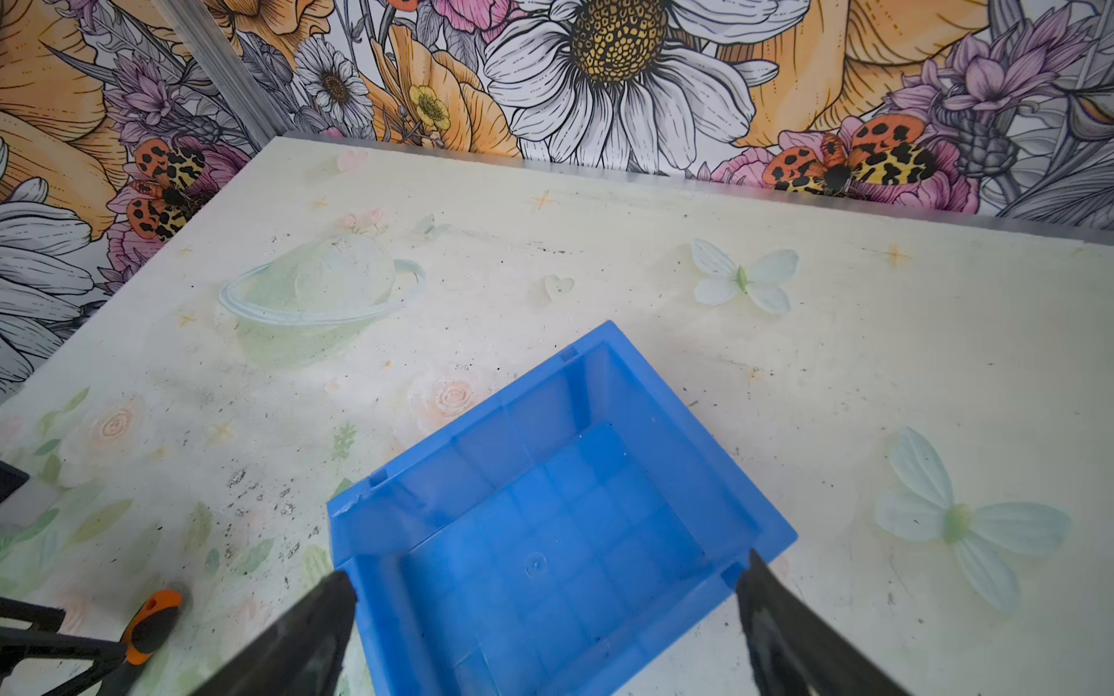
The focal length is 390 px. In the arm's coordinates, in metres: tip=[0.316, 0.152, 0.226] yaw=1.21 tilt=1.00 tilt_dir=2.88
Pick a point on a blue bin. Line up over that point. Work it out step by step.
Blue bin: pixel (542, 530)
Going straight down, the gripper lands at: (588, 603)
Offset right in the picture ≈ -0.034 m
Offset up in the picture ≈ 0.047 m
Picture right, in the arm's axes = (cos(yaw), sin(yaw)) = (cos(1.21), sin(1.21)) = (0.353, 0.936)
Picture up, in the arm's axes = (-sin(yaw), cos(yaw)) = (-0.936, 0.353)
Move = offset right × picture right + offset up × picture up = -0.034 × (0.353, 0.936) + 0.047 × (-0.936, 0.353) = (-0.056, -0.015) m
Goal = tip + move = (0.316, 0.152) + (-0.056, -0.015) = (0.260, 0.137) m
Distance to move = √((-0.056)² + (-0.015)²) = 0.058 m
Lined up before the move (within 0.02 m)? 0.058 ≥ 0.02, so no
